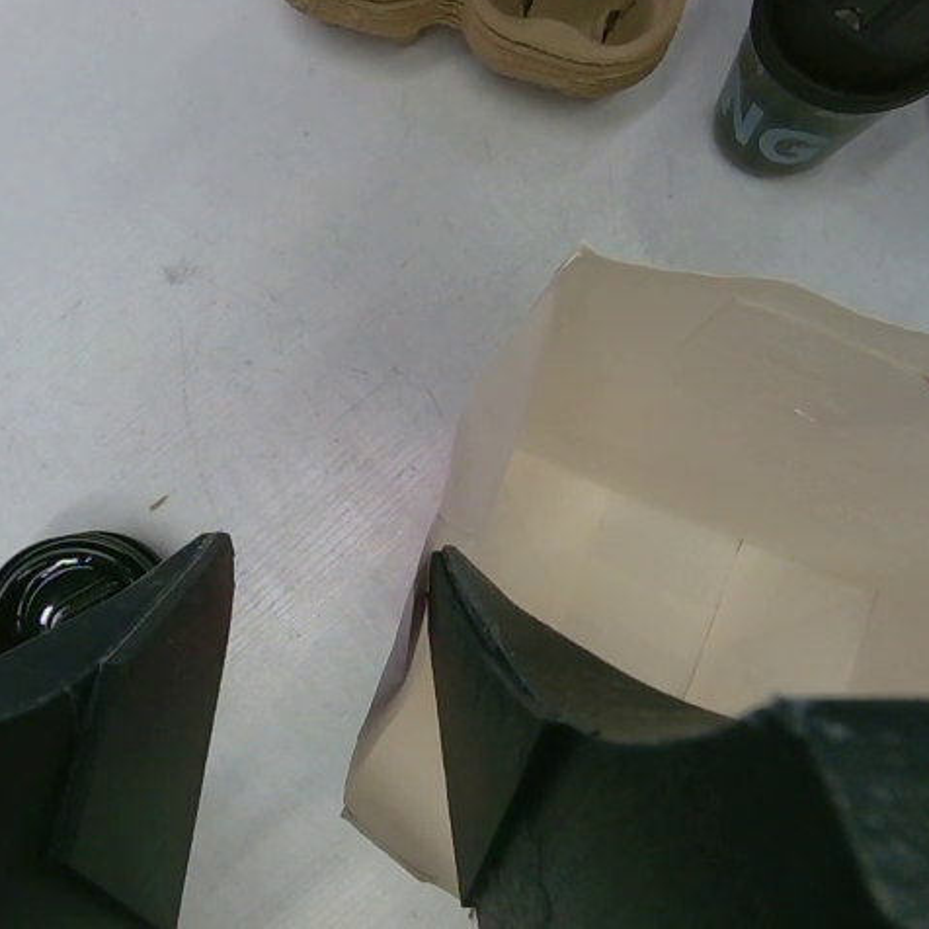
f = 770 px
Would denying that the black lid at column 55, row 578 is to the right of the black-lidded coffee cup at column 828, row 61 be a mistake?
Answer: No
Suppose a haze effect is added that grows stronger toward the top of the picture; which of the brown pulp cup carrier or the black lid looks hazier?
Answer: The brown pulp cup carrier
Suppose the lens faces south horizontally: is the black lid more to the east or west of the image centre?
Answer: East
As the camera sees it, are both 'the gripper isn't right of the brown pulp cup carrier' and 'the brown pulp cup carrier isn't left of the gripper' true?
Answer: Yes
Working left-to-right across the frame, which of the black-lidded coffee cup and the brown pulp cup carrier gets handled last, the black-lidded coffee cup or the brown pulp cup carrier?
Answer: The black-lidded coffee cup
